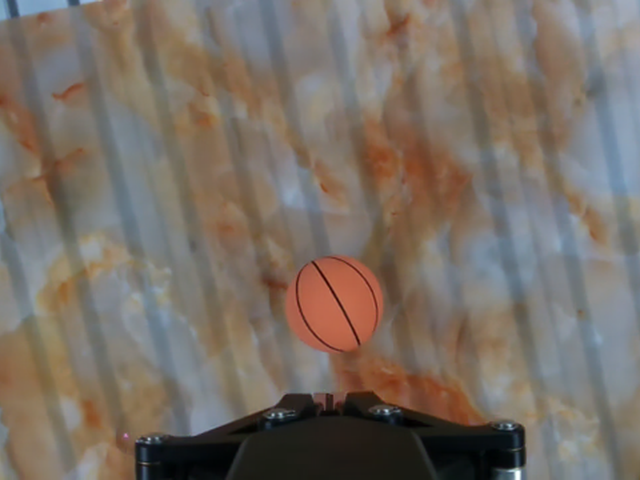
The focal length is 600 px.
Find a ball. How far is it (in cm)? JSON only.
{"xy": [334, 300], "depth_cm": 35.0}
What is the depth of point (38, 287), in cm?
40.1
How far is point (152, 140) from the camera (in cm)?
39.5
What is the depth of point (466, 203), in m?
0.401
